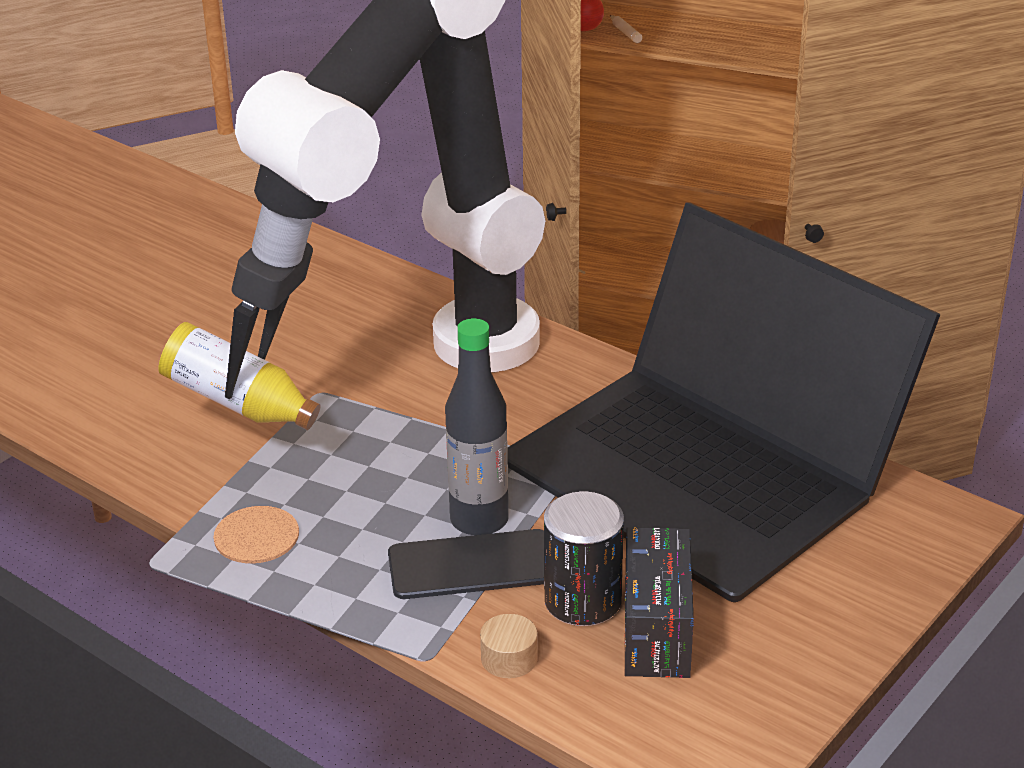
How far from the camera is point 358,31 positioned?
1.71m

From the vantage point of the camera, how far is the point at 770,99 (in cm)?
302.1

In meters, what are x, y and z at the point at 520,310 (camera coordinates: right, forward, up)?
(0.010, 2.085, 0.085)

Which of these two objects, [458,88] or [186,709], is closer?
[186,709]

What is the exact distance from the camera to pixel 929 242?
2.75m

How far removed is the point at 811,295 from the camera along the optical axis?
186.5cm

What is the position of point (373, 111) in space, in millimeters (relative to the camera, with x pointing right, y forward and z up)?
(-132, 1709, 259)

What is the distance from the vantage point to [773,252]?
1893 mm

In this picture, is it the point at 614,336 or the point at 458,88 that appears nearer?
the point at 458,88

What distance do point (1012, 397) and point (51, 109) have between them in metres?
1.76

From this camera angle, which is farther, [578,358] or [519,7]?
[519,7]

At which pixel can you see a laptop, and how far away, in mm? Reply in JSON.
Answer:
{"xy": [743, 404], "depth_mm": 1927}

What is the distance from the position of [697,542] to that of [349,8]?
321.9 centimetres

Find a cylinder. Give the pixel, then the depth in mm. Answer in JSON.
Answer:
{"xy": [508, 645], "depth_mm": 1632}

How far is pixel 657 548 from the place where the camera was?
65.99 inches

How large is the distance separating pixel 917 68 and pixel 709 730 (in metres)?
1.29

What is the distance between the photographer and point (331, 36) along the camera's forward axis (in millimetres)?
4580

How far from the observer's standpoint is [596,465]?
1.88 m

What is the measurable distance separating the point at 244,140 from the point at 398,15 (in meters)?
0.19
